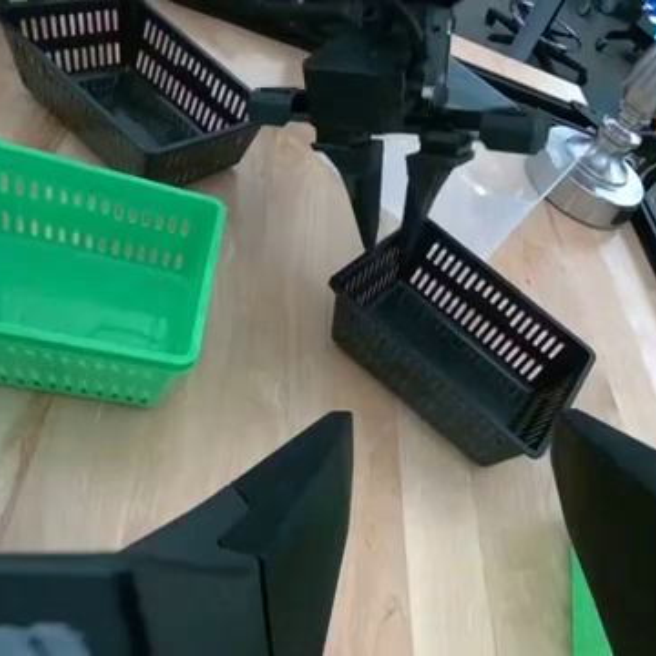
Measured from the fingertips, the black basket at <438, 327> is 313 millimetres away.
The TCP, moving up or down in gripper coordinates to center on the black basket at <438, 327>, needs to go 89 millimetres down.
